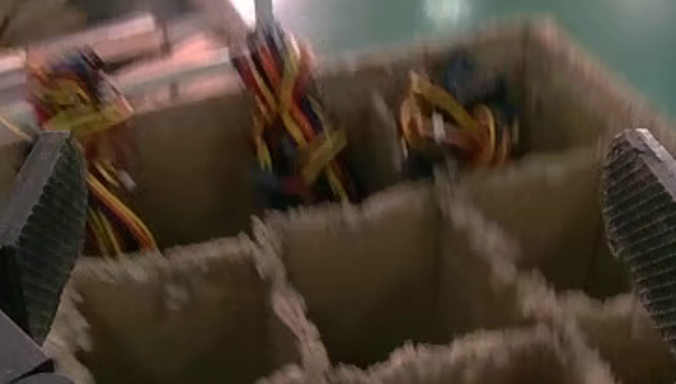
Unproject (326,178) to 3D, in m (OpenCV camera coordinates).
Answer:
(-0.006, -0.008, 0.419)

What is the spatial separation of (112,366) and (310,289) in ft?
0.328

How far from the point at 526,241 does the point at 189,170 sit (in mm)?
178

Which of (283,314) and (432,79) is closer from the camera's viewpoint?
(283,314)

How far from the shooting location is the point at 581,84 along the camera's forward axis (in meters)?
0.434

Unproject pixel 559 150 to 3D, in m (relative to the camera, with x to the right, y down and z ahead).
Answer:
(0.122, -0.024, 0.460)

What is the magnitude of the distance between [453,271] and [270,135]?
11.1cm

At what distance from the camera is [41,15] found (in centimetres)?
155.0

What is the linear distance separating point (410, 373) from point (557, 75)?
0.211 m

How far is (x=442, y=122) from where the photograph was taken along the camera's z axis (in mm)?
387

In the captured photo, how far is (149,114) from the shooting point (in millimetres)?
409

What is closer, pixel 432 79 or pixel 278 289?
pixel 278 289

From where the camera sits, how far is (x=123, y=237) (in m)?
0.387

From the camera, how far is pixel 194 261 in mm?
357

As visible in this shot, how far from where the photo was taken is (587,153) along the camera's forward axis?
0.409m

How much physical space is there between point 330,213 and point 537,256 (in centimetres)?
11.7

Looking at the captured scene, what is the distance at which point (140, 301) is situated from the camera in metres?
0.364

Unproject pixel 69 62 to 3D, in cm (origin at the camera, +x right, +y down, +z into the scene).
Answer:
(-12.5, -6.0, 36.6)

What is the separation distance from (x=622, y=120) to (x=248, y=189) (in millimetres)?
198

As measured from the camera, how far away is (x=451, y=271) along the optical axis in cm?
39.8
